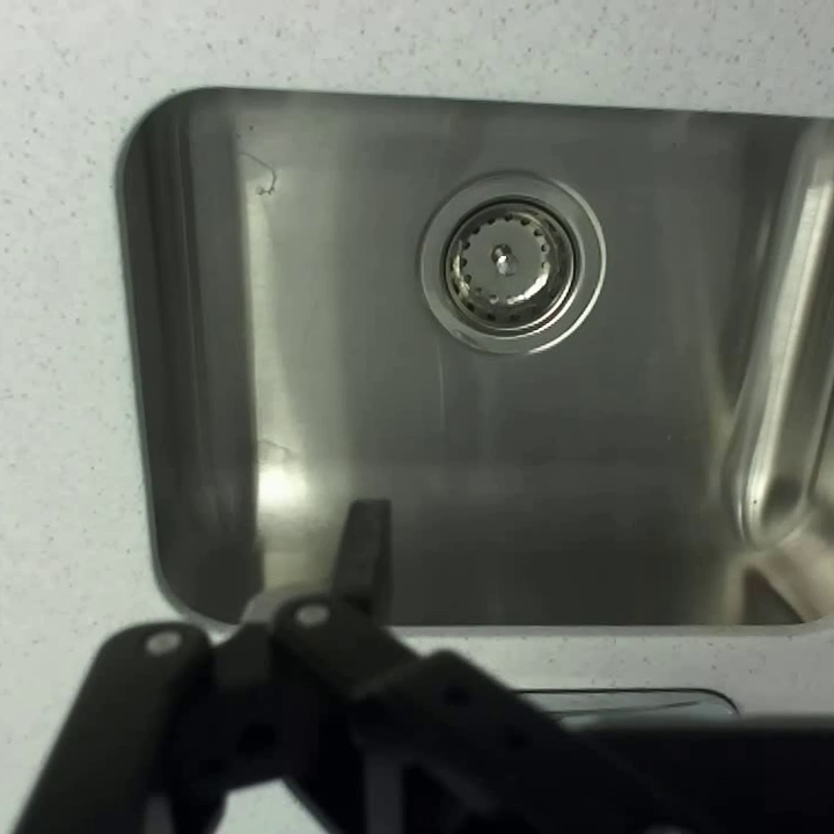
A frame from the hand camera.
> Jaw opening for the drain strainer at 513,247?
Around 0.116 m.
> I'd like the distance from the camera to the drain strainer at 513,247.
Around 0.541 m.
